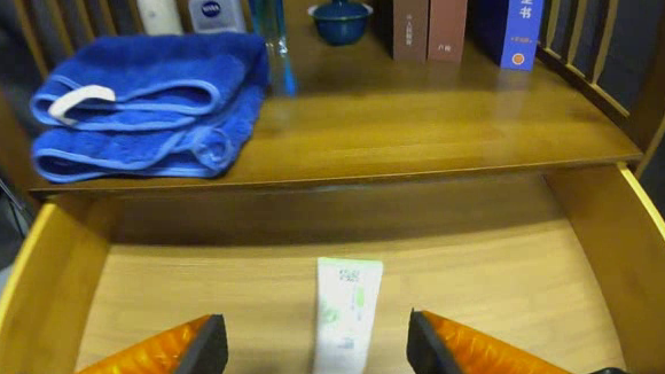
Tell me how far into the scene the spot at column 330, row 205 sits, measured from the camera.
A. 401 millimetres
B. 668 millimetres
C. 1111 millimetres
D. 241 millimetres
A
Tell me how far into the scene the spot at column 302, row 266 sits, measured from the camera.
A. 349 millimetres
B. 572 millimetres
A
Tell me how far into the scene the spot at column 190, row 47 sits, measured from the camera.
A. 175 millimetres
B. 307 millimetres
B
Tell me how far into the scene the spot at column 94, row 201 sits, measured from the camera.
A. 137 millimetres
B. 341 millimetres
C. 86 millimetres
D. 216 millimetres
B
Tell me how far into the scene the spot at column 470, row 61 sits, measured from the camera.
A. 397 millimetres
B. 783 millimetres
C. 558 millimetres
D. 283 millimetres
A
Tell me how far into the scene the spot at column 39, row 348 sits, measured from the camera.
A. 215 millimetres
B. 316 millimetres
A
